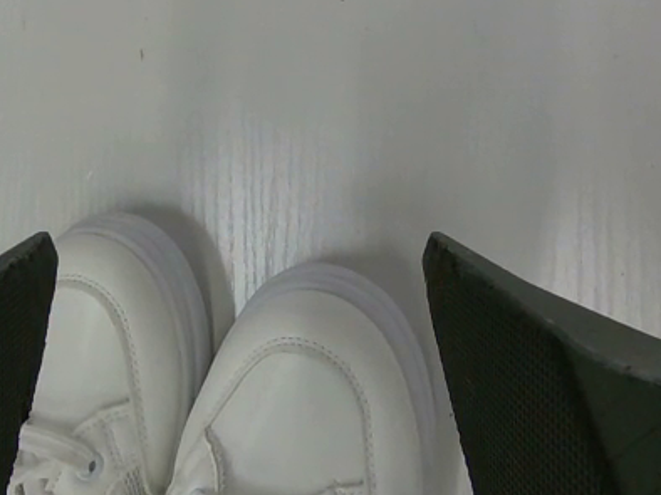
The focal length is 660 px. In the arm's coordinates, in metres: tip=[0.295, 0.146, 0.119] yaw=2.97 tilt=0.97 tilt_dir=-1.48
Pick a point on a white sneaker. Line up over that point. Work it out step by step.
White sneaker: pixel (309, 432)
Spot straight below the gripper: (340, 225)
Gap right in the picture ≈ 0.000 m
Gap up in the picture ≈ -0.062 m
Picture right, in the arm's axes = (cos(yaw), sin(yaw)) = (cos(2.97), sin(2.97)) = (-0.985, 0.171)
Picture up, in the arm's axes = (-sin(yaw), cos(yaw)) = (-0.171, -0.985)
Move = gap right × picture right + gap up × picture up = 0.000 × (-0.985, 0.171) + (-0.062) × (-0.171, -0.985) = (0.011, 0.061) m
Goal = tip + move = (0.295, 0.146) + (0.011, 0.061) = (0.306, 0.207) m
Distance to move = √(0.011² + 0.061²) = 0.062 m
Lined up already (within 0.02 m)? 0.062 ≥ 0.02, so no
